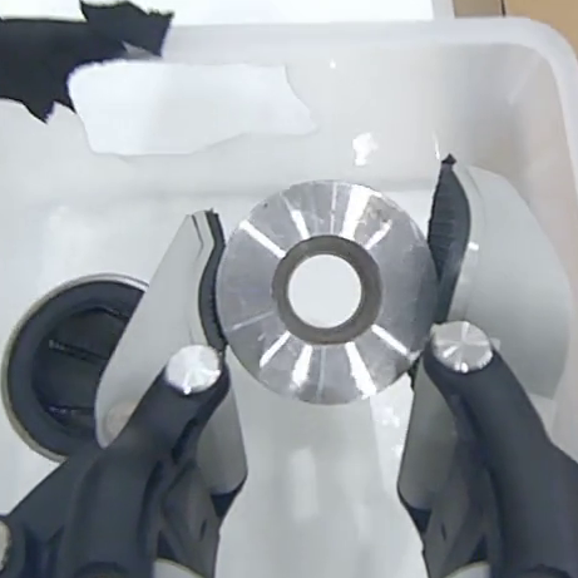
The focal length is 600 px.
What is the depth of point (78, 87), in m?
0.178
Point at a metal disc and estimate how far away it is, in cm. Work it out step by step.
Position in the image: (261, 300)
Edges: (299, 401), (353, 184)
Apparent size = √((353 − 299)² + (401 − 184)²) = 224 px
Actual size ≈ 4.2 cm
Distance from the camera = focal length × actual size ÷ apparent size = 600 × 4.2 ÷ 224 = 11.2 cm
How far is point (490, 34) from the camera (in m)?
0.169
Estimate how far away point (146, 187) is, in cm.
24.6
